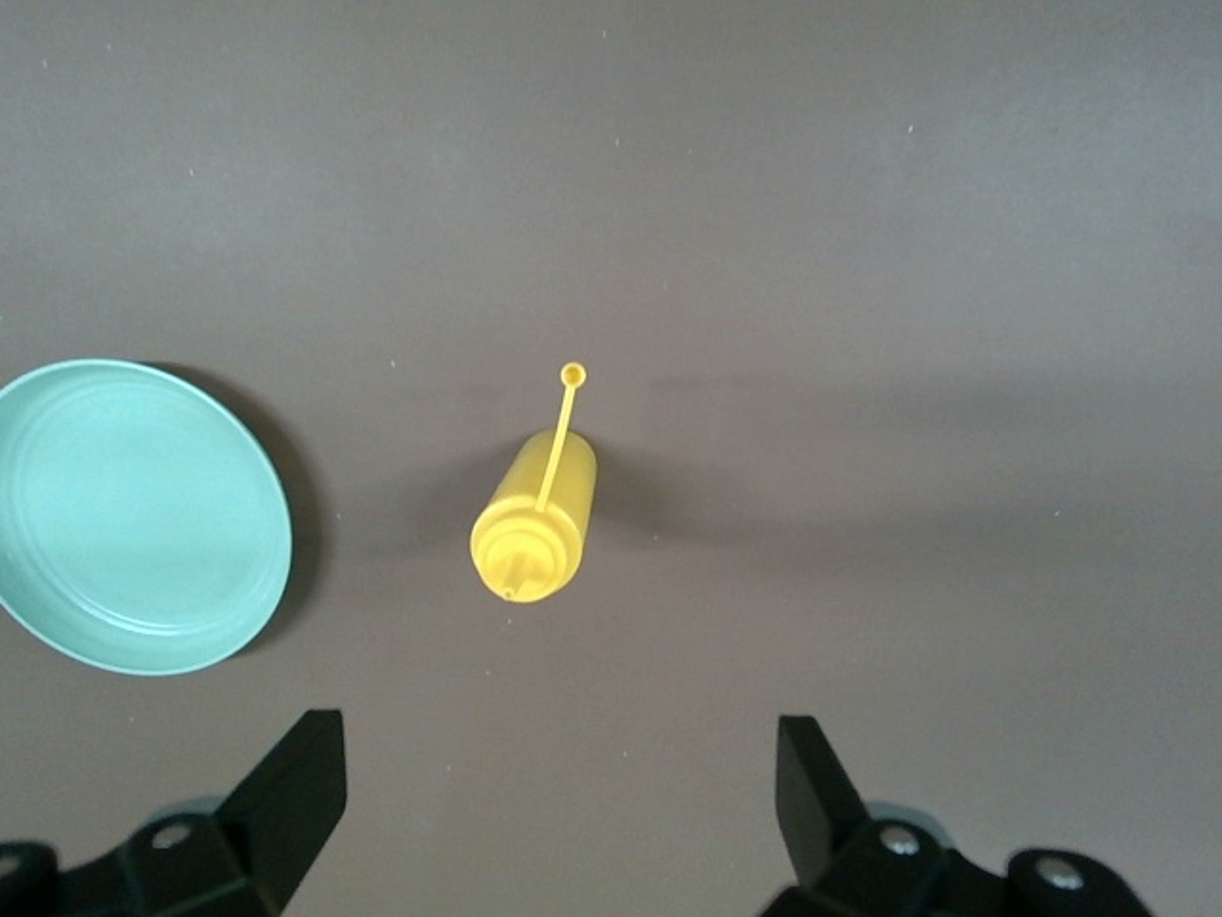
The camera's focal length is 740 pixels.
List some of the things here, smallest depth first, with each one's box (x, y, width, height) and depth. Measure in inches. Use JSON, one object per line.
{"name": "yellow squeeze bottle", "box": [470, 363, 126, 241], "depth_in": 11.9}
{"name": "turquoise plate", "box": [0, 359, 292, 315], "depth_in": 18.1}

